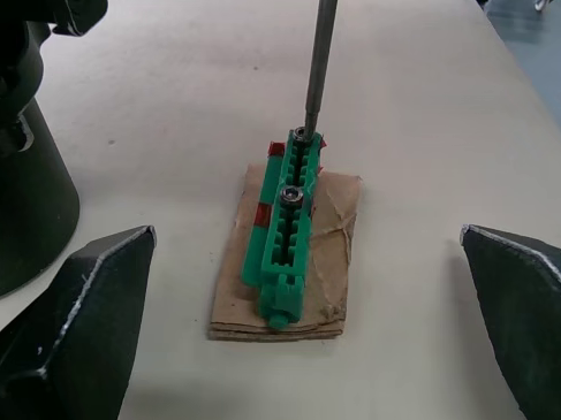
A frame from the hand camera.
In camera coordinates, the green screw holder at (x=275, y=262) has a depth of 9 centimetres.
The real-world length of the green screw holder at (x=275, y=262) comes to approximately 4 centimetres.
